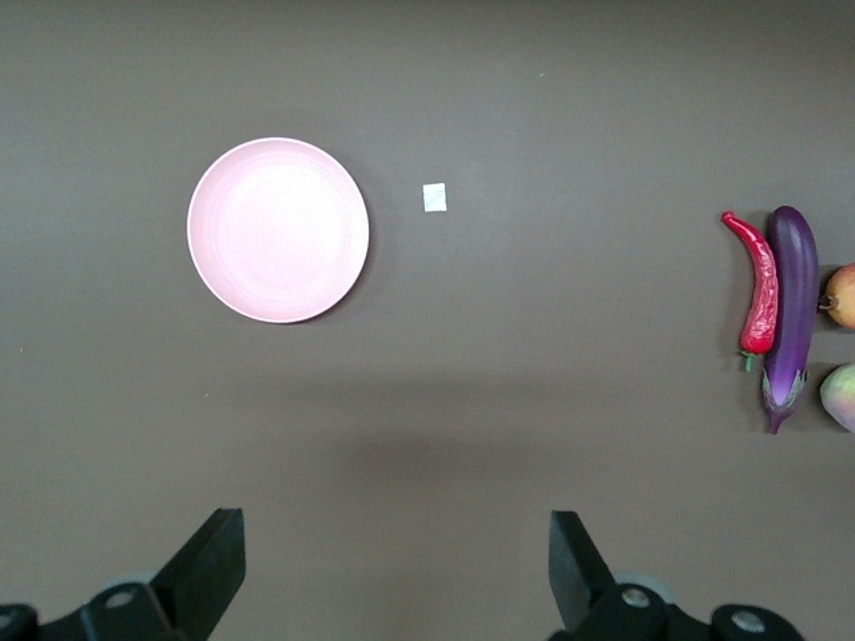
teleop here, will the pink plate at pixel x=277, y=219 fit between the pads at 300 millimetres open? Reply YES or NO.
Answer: YES
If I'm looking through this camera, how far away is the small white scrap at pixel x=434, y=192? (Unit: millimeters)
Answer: 572 millimetres.
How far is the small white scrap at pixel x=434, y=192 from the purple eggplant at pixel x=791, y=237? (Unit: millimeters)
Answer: Best guess: 381 millimetres.
